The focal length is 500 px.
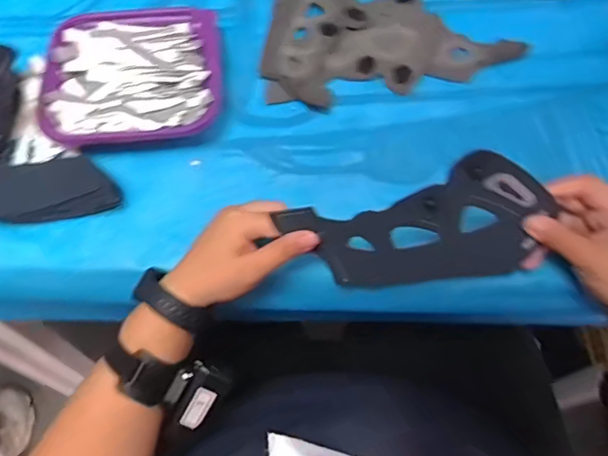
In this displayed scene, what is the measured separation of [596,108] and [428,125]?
184 mm

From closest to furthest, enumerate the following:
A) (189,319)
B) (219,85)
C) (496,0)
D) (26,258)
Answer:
(189,319) < (26,258) < (219,85) < (496,0)

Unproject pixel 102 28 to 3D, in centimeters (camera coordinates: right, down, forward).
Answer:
(-23.0, -22.7, 53.3)

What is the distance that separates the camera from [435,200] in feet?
1.254

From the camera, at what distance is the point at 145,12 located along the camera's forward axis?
54.4 centimetres

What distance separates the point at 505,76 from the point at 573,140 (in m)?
0.098

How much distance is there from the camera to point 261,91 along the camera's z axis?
1.770 ft

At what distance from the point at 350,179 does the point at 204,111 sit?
160mm

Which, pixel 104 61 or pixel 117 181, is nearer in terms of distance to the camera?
pixel 117 181

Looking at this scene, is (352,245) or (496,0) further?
(496,0)

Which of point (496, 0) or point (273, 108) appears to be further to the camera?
point (496, 0)

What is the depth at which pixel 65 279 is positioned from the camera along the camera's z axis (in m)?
0.443

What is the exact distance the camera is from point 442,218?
399 millimetres

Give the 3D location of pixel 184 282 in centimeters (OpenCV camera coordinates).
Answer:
(-9.2, 4.2, 37.4)

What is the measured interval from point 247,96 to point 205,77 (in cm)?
5.2

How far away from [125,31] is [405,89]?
1.049ft

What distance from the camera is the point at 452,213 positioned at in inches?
15.72

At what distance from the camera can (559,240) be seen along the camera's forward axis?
1.331 ft

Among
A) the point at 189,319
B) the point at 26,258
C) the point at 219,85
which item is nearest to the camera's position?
the point at 189,319

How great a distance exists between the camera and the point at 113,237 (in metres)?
0.440

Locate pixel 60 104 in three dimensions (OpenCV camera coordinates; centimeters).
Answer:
(-24.8, -12.6, 47.5)

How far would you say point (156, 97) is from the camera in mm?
493

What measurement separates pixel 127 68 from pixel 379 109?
0.907 ft
